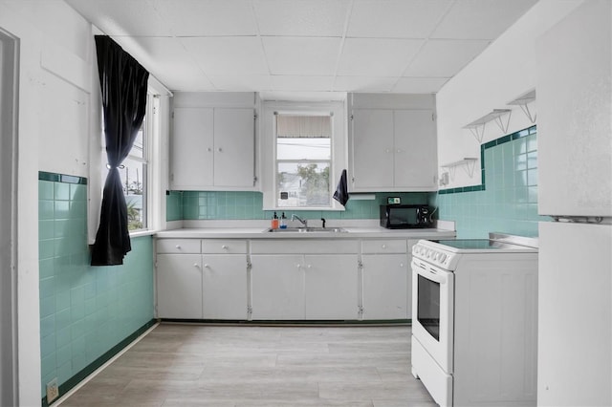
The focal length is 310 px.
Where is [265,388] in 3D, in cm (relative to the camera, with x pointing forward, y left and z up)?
(206, 27, -122)

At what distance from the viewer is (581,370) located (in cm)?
95

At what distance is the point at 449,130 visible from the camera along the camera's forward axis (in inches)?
125

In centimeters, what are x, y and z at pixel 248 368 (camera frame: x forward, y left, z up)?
(231, 43, -122)

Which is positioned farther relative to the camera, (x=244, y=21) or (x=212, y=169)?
(x=212, y=169)

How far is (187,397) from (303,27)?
8.48 feet

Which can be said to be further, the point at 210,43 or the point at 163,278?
the point at 163,278

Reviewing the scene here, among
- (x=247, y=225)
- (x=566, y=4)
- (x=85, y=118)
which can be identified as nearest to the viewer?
(x=566, y=4)

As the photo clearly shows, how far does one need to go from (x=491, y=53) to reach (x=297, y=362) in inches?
112

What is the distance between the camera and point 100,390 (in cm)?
203

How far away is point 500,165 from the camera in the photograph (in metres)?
2.33

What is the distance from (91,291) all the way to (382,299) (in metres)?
2.46

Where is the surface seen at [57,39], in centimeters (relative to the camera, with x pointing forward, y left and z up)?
(188, 149, 99)

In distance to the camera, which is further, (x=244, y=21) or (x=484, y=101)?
(x=484, y=101)

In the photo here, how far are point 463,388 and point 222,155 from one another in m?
2.91

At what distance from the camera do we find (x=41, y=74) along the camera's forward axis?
1.73m

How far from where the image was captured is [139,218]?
3.10 meters

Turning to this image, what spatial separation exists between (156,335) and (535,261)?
3.01 meters

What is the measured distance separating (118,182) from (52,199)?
0.48m

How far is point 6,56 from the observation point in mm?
1529

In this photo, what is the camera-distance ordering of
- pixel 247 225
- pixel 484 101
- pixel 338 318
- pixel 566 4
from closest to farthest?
1. pixel 566 4
2. pixel 484 101
3. pixel 338 318
4. pixel 247 225

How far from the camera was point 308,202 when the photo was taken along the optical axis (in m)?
3.83

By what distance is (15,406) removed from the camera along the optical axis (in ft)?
5.03
